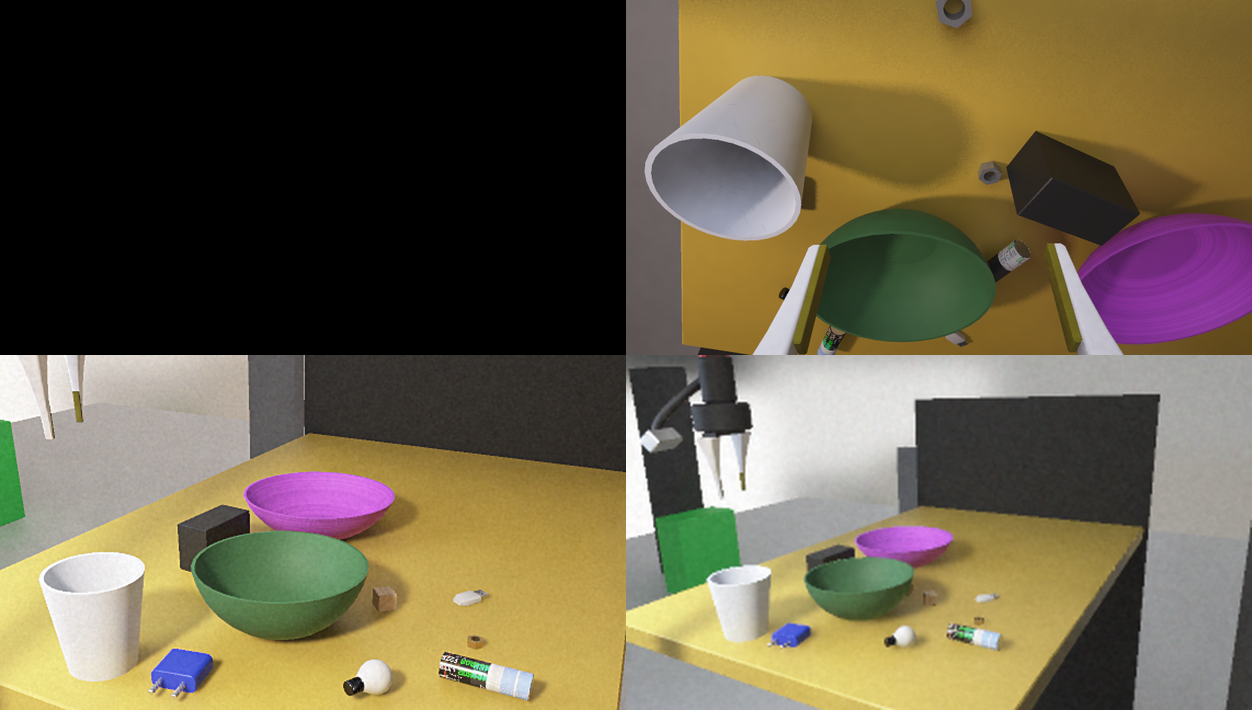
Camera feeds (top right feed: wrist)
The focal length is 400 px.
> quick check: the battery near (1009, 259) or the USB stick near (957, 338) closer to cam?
The battery
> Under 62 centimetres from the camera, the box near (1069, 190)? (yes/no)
Yes
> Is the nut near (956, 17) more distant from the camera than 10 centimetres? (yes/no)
Yes
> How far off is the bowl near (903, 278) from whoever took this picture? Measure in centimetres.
~39.4 centimetres
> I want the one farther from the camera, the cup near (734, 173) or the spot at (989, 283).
The spot at (989, 283)
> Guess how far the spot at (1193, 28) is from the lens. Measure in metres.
~0.244 metres
